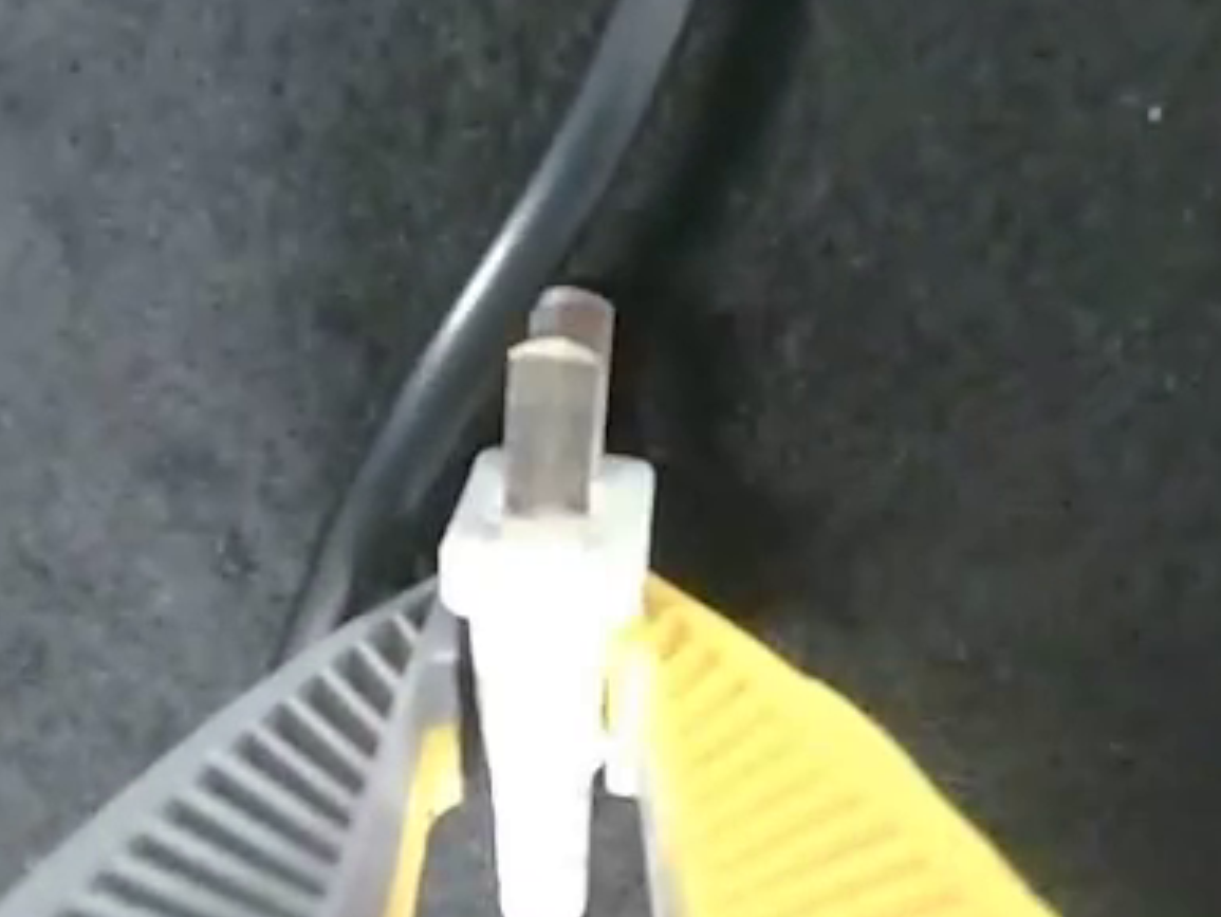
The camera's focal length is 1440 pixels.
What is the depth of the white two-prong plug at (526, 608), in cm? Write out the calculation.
Real size ~ 1.4 cm
Edges: (441, 593), (622, 626)
Apparent size = sqrt((622 - 441)**2 + (626 - 593)**2) = 184 px
Depth = focal length * real size / apparent size = 1440 * 1.4 / 184 = 11.0 cm
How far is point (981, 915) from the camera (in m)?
0.09
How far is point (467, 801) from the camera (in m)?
0.14
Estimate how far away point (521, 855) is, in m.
0.12
